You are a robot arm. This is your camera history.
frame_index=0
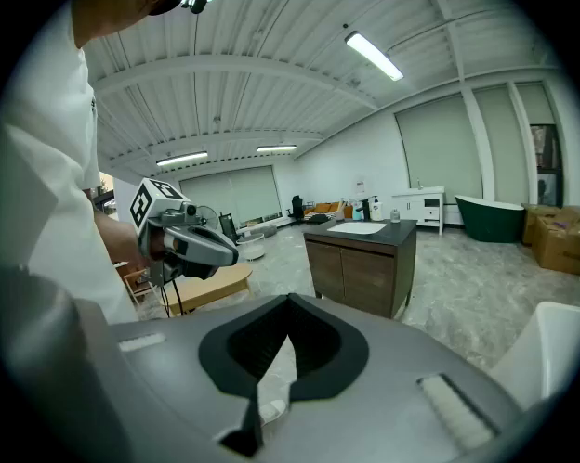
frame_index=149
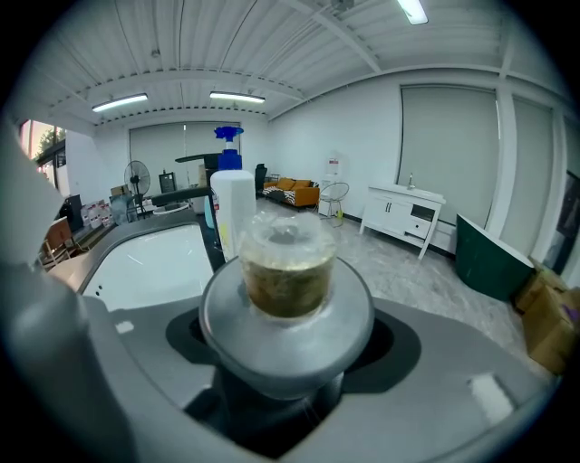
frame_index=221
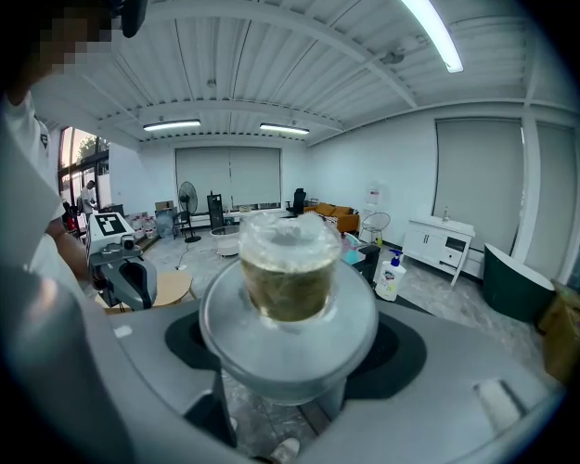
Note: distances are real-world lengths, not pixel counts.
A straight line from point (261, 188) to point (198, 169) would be 7.5 feet long.
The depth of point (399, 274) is 1.4 feet.
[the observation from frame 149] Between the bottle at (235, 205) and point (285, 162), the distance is 14.5 feet.
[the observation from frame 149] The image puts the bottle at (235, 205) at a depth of 0.5 feet.
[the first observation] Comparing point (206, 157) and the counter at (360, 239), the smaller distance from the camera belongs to the counter at (360, 239).
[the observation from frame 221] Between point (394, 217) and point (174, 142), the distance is 20.9 feet.
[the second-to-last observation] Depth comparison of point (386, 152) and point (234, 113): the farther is point (234, 113).
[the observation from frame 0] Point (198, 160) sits 12.3 feet from the camera.
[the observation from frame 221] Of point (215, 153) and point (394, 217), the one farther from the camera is point (215, 153).
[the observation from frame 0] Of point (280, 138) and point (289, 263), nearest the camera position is point (289, 263).
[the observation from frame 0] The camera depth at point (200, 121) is 6.5 feet.
